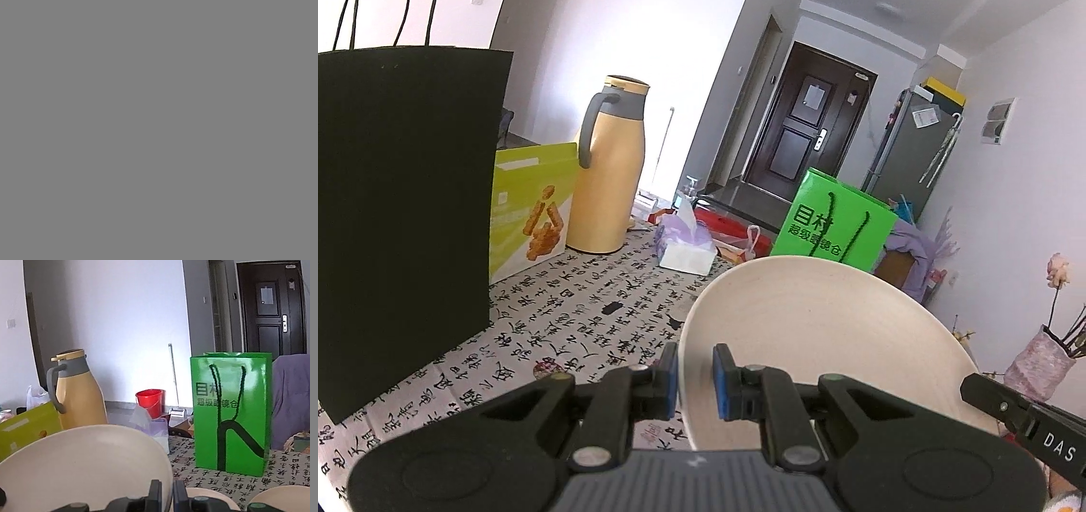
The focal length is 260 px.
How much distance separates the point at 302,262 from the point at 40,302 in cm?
481.7

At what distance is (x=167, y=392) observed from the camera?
3376mm

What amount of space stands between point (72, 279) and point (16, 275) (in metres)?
1.256

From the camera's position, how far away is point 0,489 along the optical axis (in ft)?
0.665

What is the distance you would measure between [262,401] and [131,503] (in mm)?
501

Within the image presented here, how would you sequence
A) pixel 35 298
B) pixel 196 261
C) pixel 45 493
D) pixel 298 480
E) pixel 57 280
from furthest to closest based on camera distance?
1. pixel 35 298
2. pixel 57 280
3. pixel 196 261
4. pixel 298 480
5. pixel 45 493

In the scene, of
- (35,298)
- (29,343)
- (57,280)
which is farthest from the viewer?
(35,298)

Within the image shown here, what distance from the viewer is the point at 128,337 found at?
3453 mm

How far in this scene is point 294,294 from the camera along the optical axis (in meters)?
4.222

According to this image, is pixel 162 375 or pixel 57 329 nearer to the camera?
pixel 162 375

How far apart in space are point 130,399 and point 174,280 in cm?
174.3

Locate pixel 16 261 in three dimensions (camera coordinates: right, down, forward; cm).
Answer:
(-160.9, -150.9, 250.5)

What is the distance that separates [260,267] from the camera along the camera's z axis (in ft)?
14.538

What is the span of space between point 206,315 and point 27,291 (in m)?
3.358

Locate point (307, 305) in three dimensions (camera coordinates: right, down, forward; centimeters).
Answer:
(278.2, -159.5, 412.1)

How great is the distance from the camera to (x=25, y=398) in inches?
109.43

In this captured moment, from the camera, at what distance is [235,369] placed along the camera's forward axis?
1.800 feet

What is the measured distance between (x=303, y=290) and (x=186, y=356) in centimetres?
297.3

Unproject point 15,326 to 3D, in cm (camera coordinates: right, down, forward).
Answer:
(-158.5, -73.2, 263.5)

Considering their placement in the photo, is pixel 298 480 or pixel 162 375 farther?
pixel 162 375

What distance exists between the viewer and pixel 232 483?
0.560 metres

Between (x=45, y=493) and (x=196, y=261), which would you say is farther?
(x=196, y=261)

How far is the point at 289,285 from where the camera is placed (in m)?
4.227
